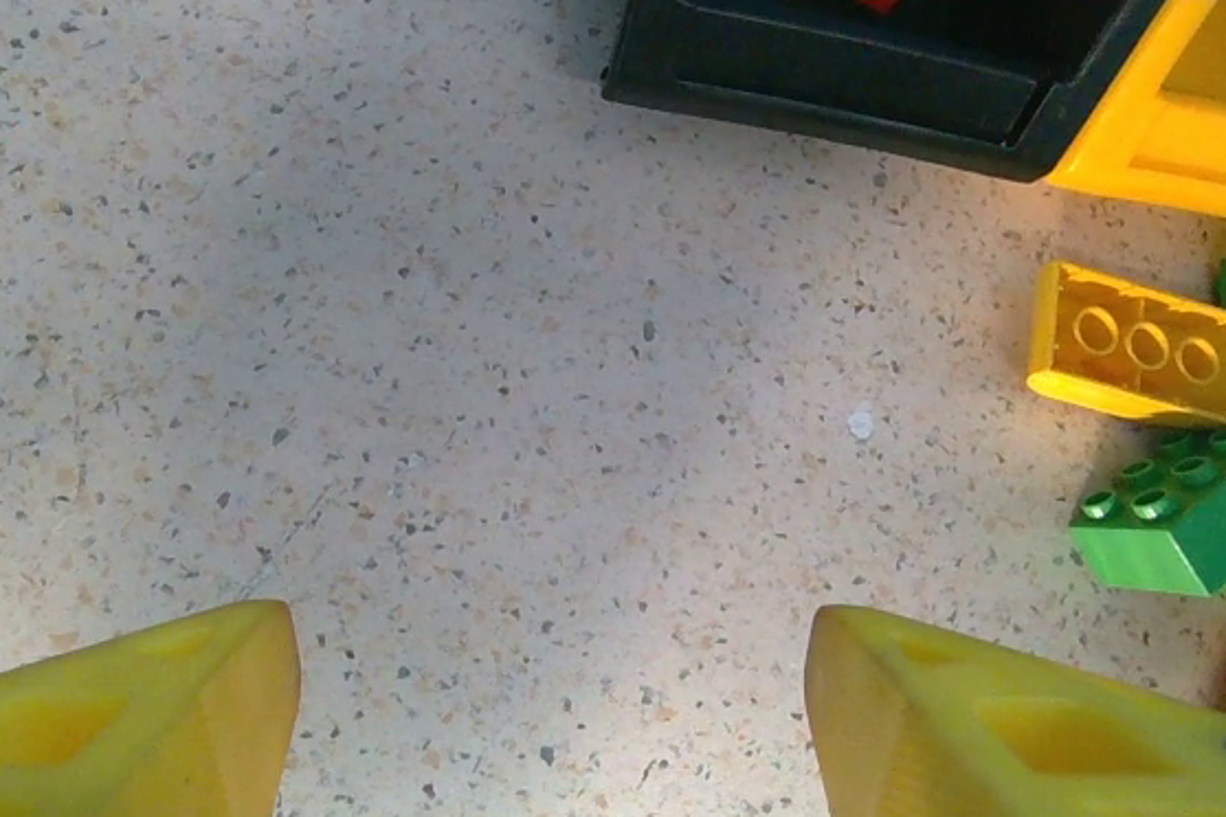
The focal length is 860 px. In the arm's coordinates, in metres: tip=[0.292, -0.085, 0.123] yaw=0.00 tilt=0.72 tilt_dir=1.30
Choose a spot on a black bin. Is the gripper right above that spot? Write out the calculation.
Black bin: pixel (868, 42)
Spot straight below the gripper: (439, 584)
Error right in the image ≈ 0.091 m
Error up in the image ≈ 0.126 m
Image right, in the arm's axes = (cos(yaw), sin(yaw)) = (cos(0.00), sin(0.00)) = (1.000, 0.000)
Image up, in the arm's axes = (-sin(yaw), cos(yaw)) = (0.000, 1.000)
Move = error right × image right + error up × image up = 0.091 × (1.000, 0.000) + 0.126 × (0.000, 1.000) = (0.091, 0.126) m
New position = tip + move = (0.292, -0.085) + (0.091, 0.126) = (0.383, 0.041) m
Distance to move = √(0.091² + 0.126²) = 0.155 m
Lined up (within 0.02 m)? 0.155 ≥ 0.02, so no
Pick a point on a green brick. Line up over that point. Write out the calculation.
Green brick: pixel (1165, 515)
Spot straight below the gripper: (439, 584)
Error right in the image ≈ 0.177 m
Error up in the image ≈ 0.017 m
Image right, in the arm's axes = (cos(yaw), sin(yaw)) = (cos(0.00), sin(0.00)) = (1.000, 0.000)
Image up, in the arm's axes = (-sin(yaw), cos(yaw)) = (0.000, 1.000)
Move = error right × image right + error up × image up = 0.177 × (1.000, 0.000) + 0.017 × (0.000, 1.000) = (0.177, 0.017) m
New position = tip + move = (0.292, -0.085) + (0.177, 0.017) = (0.469, -0.068) m
Distance to move = √(0.177² + 0.017²) = 0.178 m
Already lined up (within 0.02 m)? 0.178 ≥ 0.02, so no
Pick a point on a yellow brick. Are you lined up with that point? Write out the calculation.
Yellow brick: pixel (1137, 341)
Spot straight below the gripper: (439, 584)
Error right in the image ≈ 0.182 m
Error up in the image ≈ 0.063 m
Image right, in the arm's axes = (cos(yaw), sin(yaw)) = (cos(0.00), sin(0.00)) = (1.000, 0.000)
Image up, in the arm's axes = (-sin(yaw), cos(yaw)) = (0.000, 1.000)
Move = error right × image right + error up × image up = 0.182 × (1.000, 0.000) + 0.063 × (0.000, 1.000) = (0.182, 0.063) m
New position = tip + move = (0.292, -0.085) + (0.182, 0.063) = (0.474, -0.022) m
Distance to move = √(0.182² + 0.063²) = 0.193 m
Lined up (within 0.02 m)? 0.193 ≥ 0.02, so no
